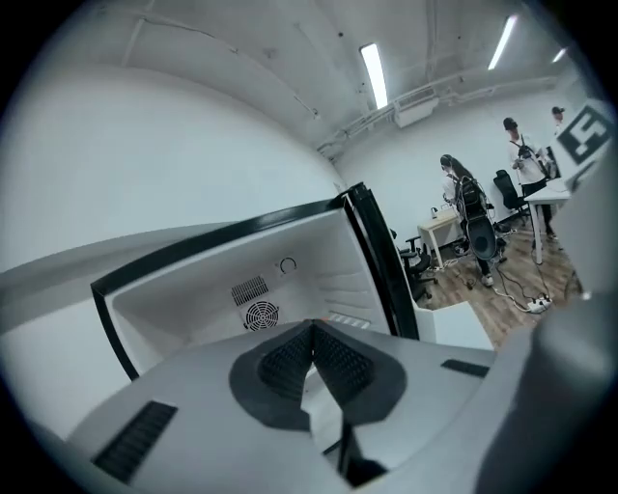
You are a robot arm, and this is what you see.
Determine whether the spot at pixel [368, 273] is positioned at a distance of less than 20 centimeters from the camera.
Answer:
no
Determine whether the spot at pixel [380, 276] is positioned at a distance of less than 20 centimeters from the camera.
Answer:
no
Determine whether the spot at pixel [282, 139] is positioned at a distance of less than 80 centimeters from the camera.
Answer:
no
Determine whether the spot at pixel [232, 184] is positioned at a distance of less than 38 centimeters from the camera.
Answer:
no
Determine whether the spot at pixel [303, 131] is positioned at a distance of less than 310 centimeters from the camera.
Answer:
yes
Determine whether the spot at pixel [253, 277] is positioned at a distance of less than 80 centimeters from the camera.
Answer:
yes
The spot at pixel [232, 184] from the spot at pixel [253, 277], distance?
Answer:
They're about 73.5 centimeters apart.
